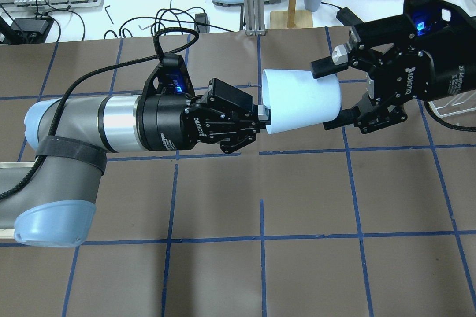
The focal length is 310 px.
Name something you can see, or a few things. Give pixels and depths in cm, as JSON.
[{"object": "black coiled cable", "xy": [165, 15], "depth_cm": 122.8}, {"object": "black allen key", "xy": [107, 12], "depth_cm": 128.3}, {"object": "aluminium frame post", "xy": [254, 9], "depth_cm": 97.0}, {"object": "blue cup on desk", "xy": [311, 5], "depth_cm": 118.1}, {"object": "black power brick", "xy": [29, 25], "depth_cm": 123.0}, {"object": "wooden mug tree stand", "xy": [292, 18], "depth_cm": 116.1}]
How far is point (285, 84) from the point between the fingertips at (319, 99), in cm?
5.3
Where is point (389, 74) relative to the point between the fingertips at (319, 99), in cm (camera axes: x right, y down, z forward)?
6.6, -1.8, -4.6
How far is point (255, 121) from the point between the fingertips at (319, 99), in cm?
8.3
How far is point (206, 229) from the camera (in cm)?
80.1
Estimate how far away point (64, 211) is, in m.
0.34
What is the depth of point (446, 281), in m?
0.72
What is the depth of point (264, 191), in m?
0.83
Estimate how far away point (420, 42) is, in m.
0.32
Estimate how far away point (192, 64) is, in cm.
103.9
